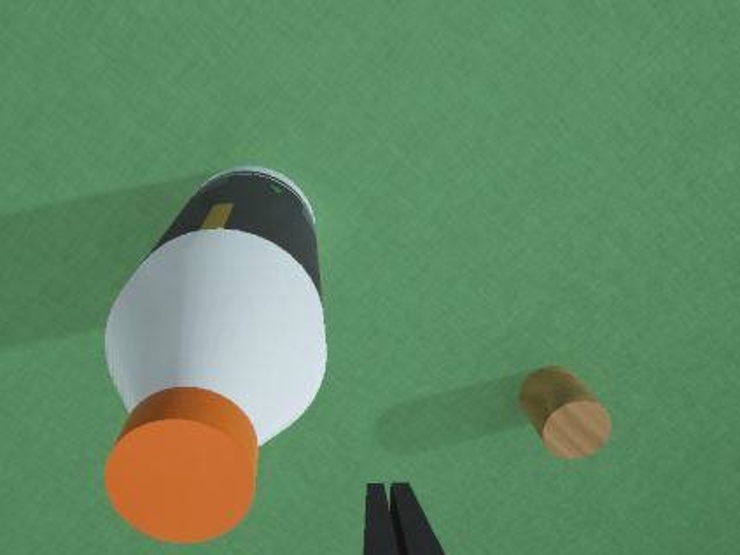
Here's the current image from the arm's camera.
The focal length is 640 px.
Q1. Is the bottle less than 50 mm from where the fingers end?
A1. no

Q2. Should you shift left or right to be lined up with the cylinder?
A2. Pretty sure it's right.

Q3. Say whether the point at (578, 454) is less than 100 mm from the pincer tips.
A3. no

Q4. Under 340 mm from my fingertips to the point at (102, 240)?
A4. yes

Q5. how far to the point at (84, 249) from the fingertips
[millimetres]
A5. I estimate 259 mm.

